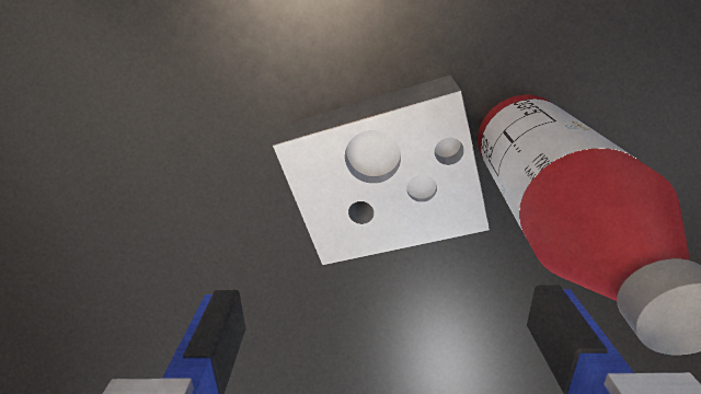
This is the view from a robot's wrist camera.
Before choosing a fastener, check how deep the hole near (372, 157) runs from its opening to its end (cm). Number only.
1.2
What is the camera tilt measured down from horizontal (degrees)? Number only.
63
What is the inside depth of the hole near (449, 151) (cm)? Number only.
1.5
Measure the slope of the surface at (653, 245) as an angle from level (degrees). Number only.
65
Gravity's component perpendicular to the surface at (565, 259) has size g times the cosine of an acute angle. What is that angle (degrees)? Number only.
65
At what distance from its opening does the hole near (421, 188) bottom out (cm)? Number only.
0.5
